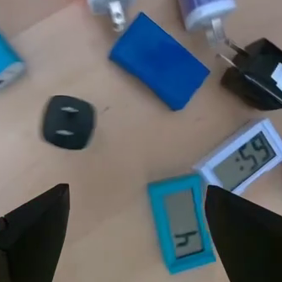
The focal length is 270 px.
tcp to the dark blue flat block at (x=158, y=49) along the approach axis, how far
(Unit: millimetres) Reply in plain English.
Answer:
Around 97 millimetres forward.
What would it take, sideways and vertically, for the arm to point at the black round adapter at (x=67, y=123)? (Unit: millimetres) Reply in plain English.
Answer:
The move is 34 millimetres left and 18 millimetres up.
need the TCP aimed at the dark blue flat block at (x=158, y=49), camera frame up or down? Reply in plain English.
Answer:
Needs to go up.
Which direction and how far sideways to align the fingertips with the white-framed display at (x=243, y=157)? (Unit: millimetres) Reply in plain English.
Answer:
I'd say 86 millimetres right.
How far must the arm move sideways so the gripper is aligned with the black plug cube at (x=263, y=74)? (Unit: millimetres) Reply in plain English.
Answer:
I'd say 91 millimetres right.
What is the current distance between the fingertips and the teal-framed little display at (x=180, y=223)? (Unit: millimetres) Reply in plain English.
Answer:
I'd put it at 99 millimetres.
